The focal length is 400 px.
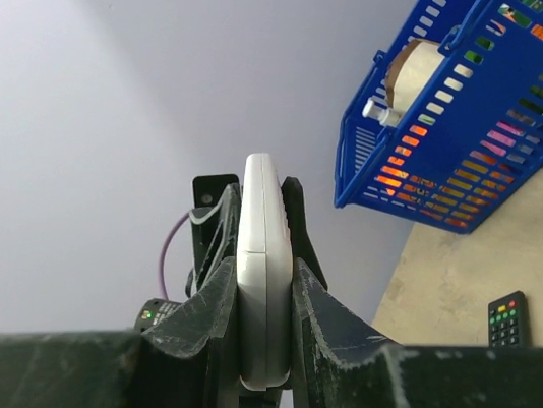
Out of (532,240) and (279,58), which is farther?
(279,58)

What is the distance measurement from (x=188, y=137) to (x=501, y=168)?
1.687 ft

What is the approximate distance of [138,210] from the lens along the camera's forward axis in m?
0.739

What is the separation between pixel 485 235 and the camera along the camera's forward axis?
1.824 feet

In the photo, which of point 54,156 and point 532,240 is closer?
point 532,240

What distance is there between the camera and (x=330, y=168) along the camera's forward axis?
785mm

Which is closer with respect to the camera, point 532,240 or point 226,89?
point 532,240

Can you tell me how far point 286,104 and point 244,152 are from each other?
122mm

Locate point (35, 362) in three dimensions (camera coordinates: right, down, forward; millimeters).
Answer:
(-19, 13, 32)

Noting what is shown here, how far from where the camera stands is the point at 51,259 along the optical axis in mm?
721

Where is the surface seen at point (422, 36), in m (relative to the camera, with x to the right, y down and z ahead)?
(0.244, -0.271, 0.653)

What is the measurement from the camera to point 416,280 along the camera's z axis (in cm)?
67.8

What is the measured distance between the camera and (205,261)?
0.747 feet

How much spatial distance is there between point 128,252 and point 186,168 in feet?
0.624

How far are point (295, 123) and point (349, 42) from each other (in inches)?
7.55

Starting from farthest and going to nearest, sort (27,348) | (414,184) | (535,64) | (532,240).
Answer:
(414,184) → (532,240) → (535,64) → (27,348)

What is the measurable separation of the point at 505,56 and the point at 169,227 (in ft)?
1.899

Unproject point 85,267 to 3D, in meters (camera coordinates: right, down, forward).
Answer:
(-0.342, 0.116, 0.729)

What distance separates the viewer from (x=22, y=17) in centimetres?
71.0

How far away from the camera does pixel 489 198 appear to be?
543mm

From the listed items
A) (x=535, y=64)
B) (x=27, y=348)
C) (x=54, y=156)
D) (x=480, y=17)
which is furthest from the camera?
(x=54, y=156)

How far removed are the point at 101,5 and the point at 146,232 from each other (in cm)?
41.8

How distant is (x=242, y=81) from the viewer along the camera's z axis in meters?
0.761
